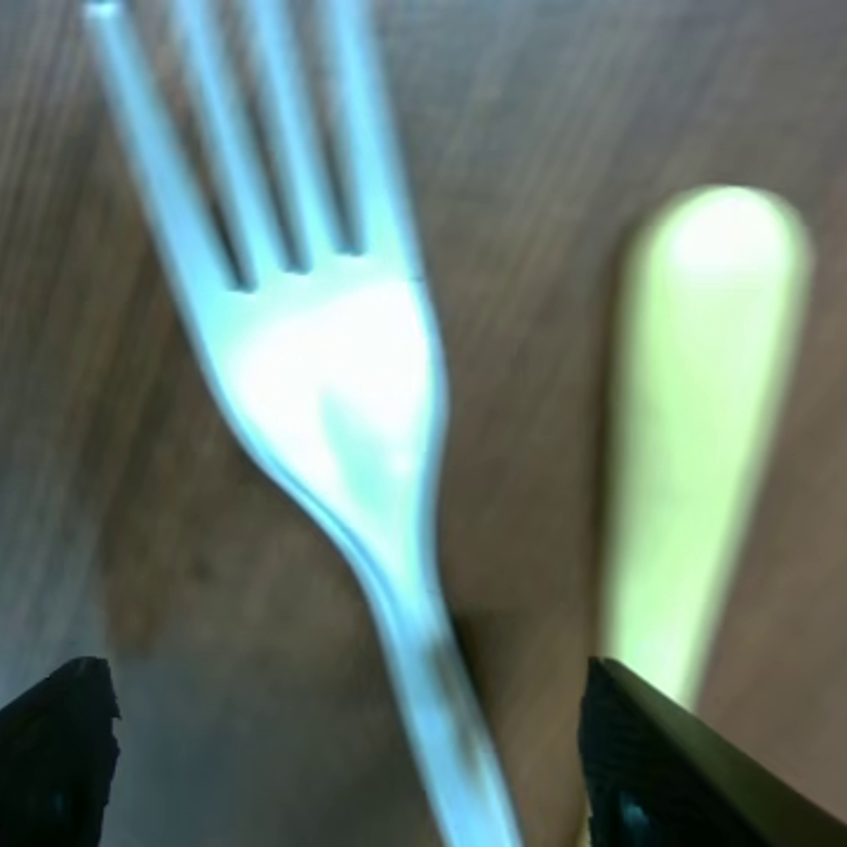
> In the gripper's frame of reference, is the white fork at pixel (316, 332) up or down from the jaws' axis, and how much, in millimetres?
up 41
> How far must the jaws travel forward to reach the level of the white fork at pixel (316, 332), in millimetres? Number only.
18
